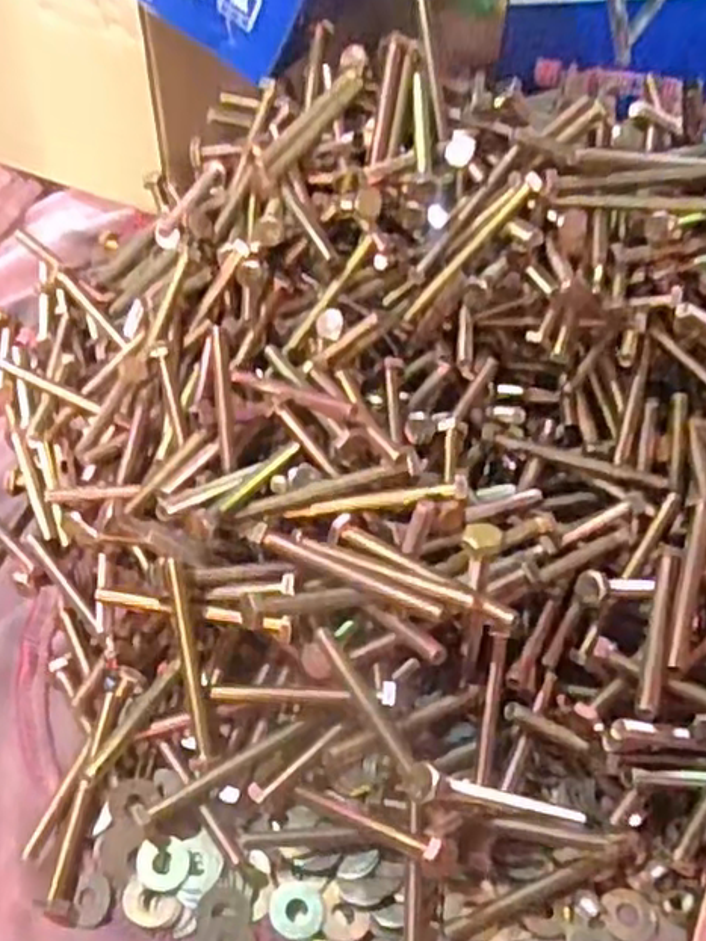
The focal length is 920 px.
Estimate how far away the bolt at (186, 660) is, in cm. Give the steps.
Edges: (172, 557), (206, 762)
Real span ≈ 10.2 cm
Apparent span = √((206 - 172)² + (762 - 557)²) = 208 px
Distance = focal length × real span / apparent span = 920 × 10.2 / 208 = 45.1 cm
